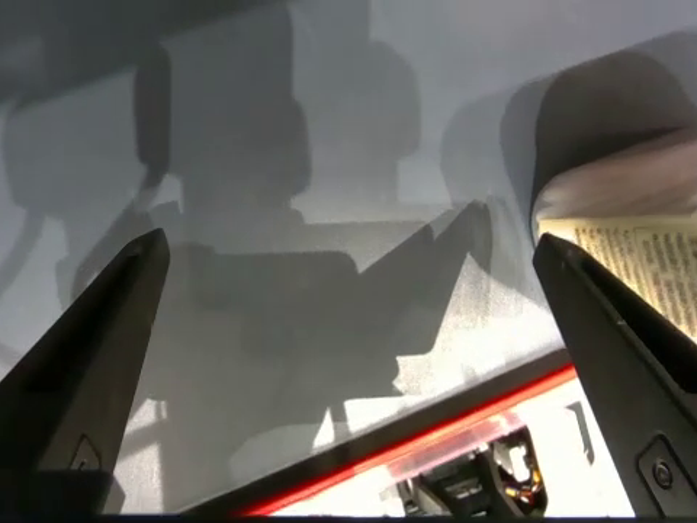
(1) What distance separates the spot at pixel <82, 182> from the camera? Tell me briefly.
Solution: 13.3 cm or so.
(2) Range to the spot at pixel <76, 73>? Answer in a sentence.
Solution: The camera is 13.2 cm from the spot at pixel <76, 73>.
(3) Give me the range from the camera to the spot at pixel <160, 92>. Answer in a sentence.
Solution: The camera is 13.7 cm from the spot at pixel <160, 92>.
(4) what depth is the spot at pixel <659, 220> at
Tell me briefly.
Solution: Approximately 11.2 cm.
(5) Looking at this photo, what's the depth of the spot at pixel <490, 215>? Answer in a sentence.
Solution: I'd estimate 16.0 cm.
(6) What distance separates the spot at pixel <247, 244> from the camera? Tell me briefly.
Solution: 14.3 cm, roughly.
